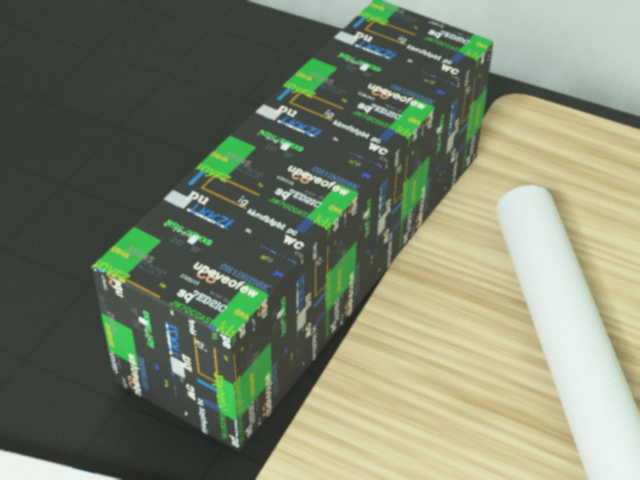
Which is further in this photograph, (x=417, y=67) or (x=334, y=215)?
(x=417, y=67)

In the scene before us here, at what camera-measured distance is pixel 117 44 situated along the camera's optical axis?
0.581 metres

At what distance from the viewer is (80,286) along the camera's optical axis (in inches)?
18.32

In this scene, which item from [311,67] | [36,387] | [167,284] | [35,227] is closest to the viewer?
[167,284]

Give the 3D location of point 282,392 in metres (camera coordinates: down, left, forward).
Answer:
(0.058, 0.014, 0.423)

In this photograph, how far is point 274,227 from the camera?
395 mm

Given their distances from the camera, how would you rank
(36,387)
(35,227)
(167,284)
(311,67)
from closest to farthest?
1. (167,284)
2. (36,387)
3. (311,67)
4. (35,227)

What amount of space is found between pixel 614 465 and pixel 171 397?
0.525ft

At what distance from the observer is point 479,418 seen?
1.381ft

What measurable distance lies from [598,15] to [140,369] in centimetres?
58.0

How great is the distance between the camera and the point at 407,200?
45.9 centimetres

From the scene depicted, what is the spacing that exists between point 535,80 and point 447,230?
48.0cm

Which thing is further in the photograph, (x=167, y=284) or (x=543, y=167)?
(x=543, y=167)

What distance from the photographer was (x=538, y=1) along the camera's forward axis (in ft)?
2.894

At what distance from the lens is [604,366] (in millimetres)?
406

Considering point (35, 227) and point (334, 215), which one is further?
point (35, 227)

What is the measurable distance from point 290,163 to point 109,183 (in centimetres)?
12.4

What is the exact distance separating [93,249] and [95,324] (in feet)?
0.138

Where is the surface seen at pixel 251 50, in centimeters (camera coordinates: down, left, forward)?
(-9.8, 3.6, 57.8)

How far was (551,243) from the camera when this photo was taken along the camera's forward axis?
44.9 cm

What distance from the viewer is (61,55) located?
574mm

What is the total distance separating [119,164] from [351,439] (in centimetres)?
18.3

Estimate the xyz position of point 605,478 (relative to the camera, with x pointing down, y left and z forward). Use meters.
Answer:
(0.081, -0.097, 0.380)
